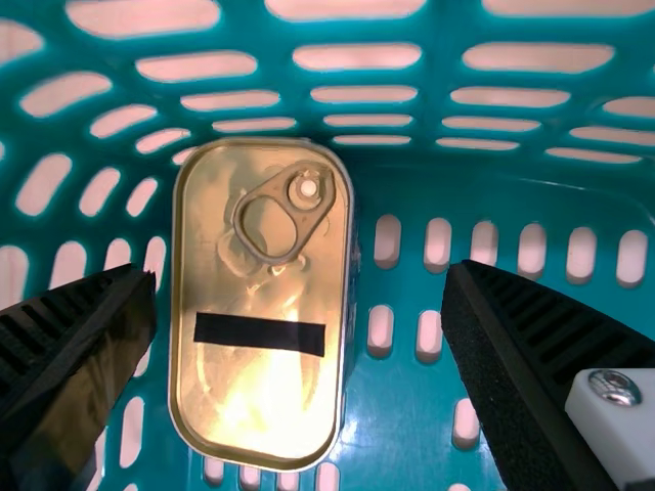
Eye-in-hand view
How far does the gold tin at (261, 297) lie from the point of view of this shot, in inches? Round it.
Depth: 5 inches.
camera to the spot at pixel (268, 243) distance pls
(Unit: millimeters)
The camera is 122 millimeters from the spot at pixel (268, 243).
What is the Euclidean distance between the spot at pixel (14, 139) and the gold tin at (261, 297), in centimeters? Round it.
Looks like 7 centimeters.
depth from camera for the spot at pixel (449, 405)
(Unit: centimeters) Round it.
It's roughly 16 centimeters from the lens.
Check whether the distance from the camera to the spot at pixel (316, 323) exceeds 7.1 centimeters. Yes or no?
Yes.
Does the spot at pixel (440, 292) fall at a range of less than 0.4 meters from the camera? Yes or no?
Yes.
